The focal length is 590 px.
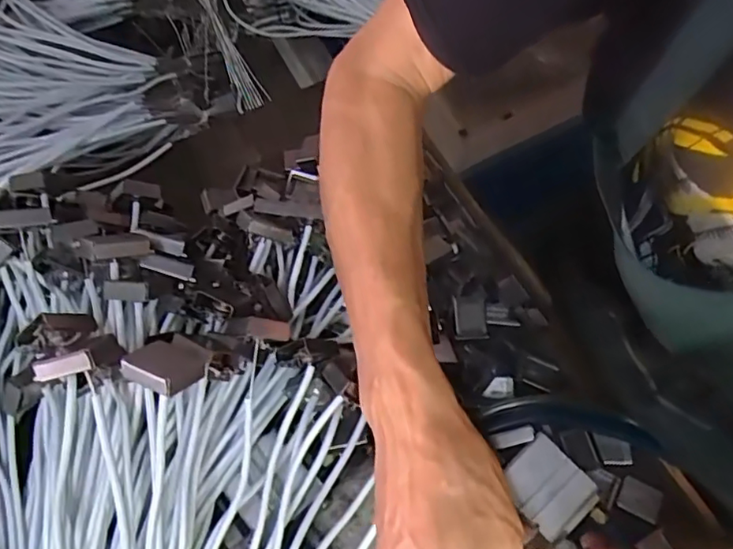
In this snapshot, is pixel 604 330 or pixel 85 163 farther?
pixel 85 163

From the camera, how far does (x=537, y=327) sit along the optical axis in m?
0.510

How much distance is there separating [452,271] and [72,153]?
38.1 centimetres

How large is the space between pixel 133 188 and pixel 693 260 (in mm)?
365

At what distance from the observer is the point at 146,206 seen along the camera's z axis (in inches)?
17.23

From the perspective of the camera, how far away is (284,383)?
0.392m

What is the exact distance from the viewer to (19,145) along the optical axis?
56.7 cm

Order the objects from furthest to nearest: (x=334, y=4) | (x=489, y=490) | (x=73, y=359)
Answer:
(x=334, y=4) > (x=73, y=359) > (x=489, y=490)

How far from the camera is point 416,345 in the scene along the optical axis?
28.8 cm

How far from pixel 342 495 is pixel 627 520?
0.221 meters

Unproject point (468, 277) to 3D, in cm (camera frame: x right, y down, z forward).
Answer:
(9.4, 0.3, 54.2)

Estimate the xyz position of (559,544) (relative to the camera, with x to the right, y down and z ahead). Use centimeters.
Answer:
(12.8, 17.9, 38.8)

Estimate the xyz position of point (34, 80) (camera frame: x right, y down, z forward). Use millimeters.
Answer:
(-345, -202, 609)

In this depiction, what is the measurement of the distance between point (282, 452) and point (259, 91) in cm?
51.8

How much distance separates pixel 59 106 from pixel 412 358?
0.518 meters

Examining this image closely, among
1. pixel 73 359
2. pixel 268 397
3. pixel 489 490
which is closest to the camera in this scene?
pixel 489 490

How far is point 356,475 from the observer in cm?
40.4

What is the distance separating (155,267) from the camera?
36.3cm

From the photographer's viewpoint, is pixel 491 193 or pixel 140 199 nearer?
pixel 140 199

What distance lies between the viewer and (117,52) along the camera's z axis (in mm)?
638

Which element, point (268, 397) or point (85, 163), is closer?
point (268, 397)

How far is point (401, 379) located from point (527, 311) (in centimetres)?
25.8

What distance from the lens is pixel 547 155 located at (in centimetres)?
69.9
